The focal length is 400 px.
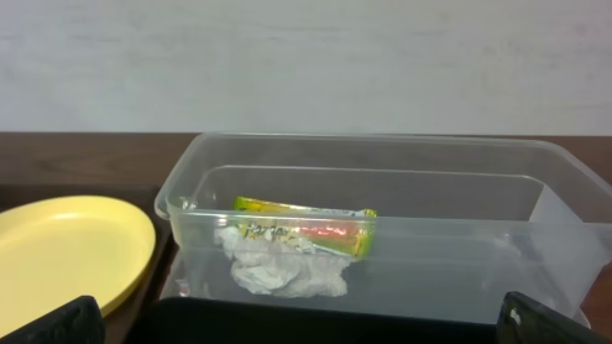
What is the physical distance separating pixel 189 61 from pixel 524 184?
0.444 metres

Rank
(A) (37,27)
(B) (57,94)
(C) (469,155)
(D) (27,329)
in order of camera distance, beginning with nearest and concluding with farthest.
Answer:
(D) (27,329), (C) (469,155), (A) (37,27), (B) (57,94)

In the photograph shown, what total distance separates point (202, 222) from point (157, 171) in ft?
0.878

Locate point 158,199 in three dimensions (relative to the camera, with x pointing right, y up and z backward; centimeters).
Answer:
(-10.3, -2.0, -27.7)

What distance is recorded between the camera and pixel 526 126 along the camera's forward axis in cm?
62.4

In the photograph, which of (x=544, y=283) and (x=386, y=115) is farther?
(x=386, y=115)

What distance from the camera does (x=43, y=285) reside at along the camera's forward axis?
1.050ft

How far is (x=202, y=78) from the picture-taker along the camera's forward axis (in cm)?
57.5

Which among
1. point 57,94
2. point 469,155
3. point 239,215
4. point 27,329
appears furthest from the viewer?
point 57,94

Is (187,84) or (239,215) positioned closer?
(239,215)

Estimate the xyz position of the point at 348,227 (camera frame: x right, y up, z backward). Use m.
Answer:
(0.027, -0.036, -0.261)

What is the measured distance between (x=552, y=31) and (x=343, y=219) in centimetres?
48.3

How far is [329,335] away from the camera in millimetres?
262

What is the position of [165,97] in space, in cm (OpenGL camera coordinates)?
(-20.8, 11.0, -58.7)

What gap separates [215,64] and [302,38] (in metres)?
0.127

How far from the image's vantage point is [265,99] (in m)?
0.593

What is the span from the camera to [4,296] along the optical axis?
12.12 inches

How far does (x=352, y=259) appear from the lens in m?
0.278

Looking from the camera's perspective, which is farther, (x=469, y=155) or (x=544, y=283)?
(x=469, y=155)

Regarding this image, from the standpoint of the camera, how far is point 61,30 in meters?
0.538

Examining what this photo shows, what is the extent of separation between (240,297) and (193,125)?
0.373 metres

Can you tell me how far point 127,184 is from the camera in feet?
1.555

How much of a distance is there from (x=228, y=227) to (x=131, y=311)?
109 millimetres
